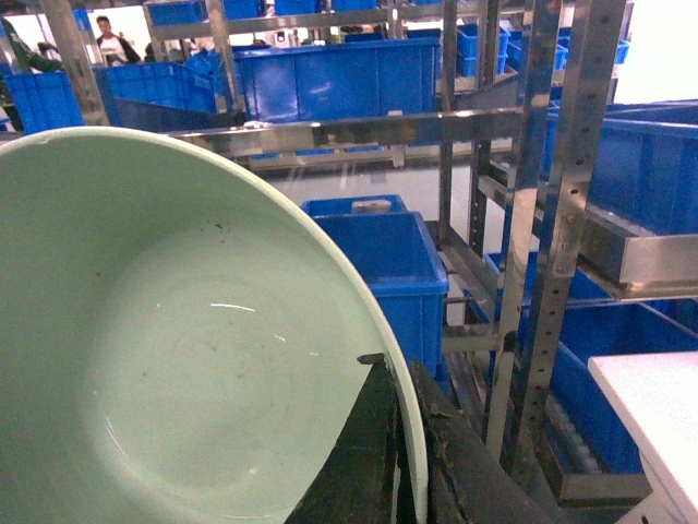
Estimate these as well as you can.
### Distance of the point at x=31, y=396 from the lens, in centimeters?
11.4

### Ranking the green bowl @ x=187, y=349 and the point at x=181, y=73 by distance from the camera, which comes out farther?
point at x=181, y=73

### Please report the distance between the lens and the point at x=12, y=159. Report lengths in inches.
3.1

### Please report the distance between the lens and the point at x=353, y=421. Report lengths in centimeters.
7.5

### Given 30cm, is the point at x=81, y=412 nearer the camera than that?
yes

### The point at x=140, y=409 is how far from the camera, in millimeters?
123

